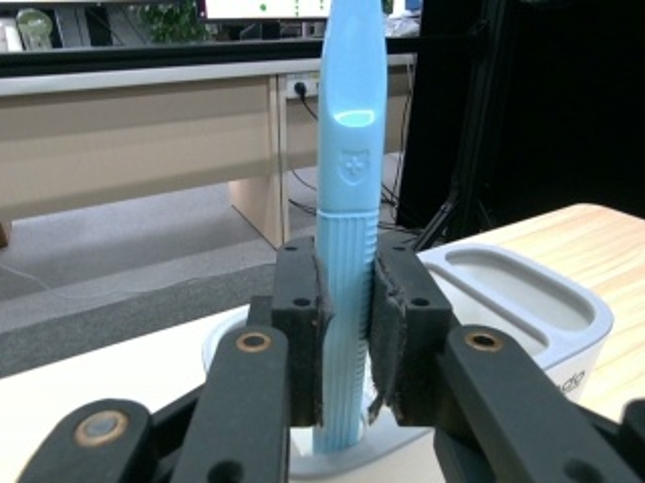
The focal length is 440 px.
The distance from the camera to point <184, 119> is 1.42 meters.
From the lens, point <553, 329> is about 0.16 meters away.
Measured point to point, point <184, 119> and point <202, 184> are 0.24 meters apart.
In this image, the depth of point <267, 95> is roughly 1.52 meters.
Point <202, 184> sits 1.56 meters from the camera.
